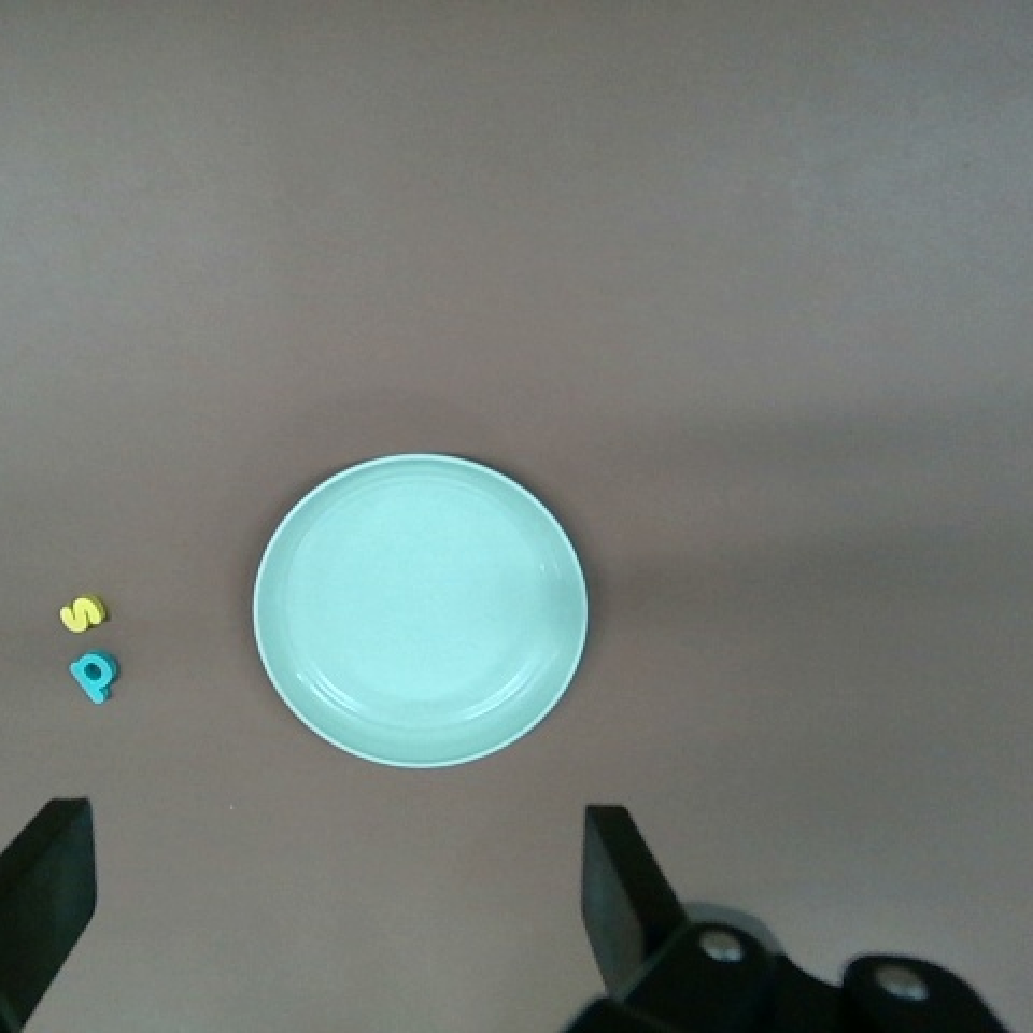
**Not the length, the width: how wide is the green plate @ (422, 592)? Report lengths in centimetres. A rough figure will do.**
around 20cm

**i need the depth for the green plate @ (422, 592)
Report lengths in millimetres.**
around 515mm

